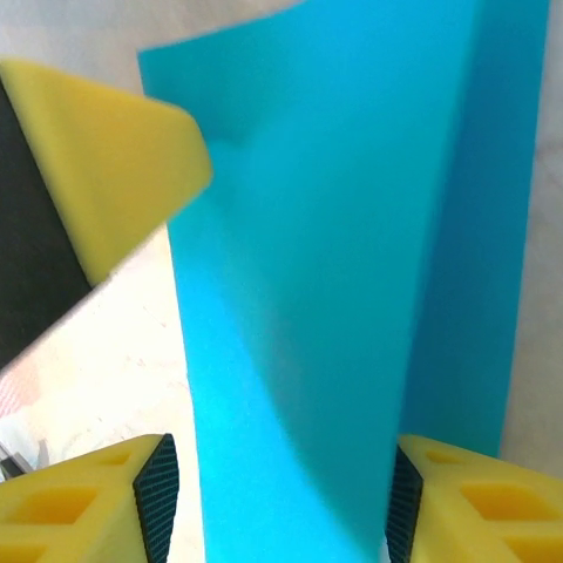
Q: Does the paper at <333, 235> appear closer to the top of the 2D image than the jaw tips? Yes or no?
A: Yes.
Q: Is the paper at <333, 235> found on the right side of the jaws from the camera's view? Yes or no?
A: Yes
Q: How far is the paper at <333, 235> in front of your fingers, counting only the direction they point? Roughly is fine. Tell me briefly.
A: Roughly 20 mm.
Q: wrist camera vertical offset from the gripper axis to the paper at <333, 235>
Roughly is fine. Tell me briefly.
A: Offset is 40 mm up.
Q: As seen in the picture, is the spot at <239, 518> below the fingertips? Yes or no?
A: Yes.
